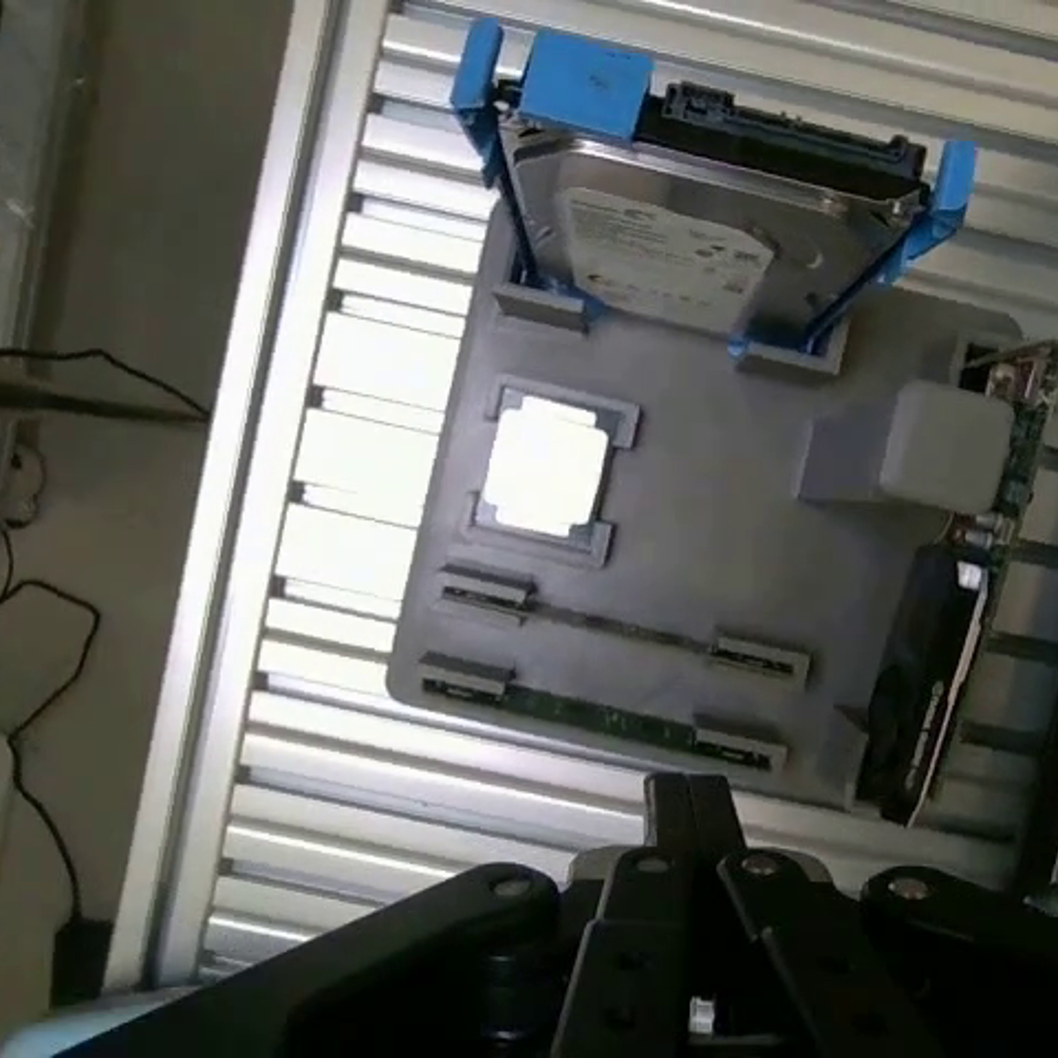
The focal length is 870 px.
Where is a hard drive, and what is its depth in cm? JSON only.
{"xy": [682, 208], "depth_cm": 21.8}
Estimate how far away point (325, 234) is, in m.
0.350
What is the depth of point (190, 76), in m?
1.146
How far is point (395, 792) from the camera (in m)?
0.363
